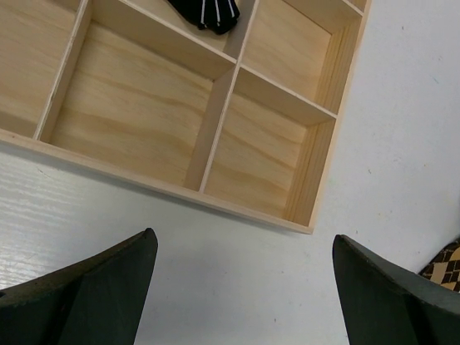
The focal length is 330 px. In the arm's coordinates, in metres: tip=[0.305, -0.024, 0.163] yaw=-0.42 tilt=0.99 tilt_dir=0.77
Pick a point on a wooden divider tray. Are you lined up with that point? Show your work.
Wooden divider tray: at (112, 87)
Where the gripper would land, going straight down: (164, 222)
Offset right in the picture ~ -0.045 m
Offset up in the picture ~ 0.107 m
Picture right, in the arm's axes = (cos(yaw), sin(yaw)) = (cos(-0.42), sin(-0.42)) = (0.913, -0.408)
Picture up, in the arm's axes = (-sin(yaw), cos(yaw)) = (0.408, 0.913)
Move = offset right * picture right + offset up * picture up = -0.045 * (0.913, -0.408) + 0.107 * (0.408, 0.913) = (0.003, 0.116) m
Goal = tip + move = (0.305, -0.024) + (0.003, 0.116) = (0.308, 0.092) m
Distance to move = sqrt(0.003**2 + 0.116**2) = 0.116 m
Lined up (within 0.02 m)? 0.116 >= 0.02, so no
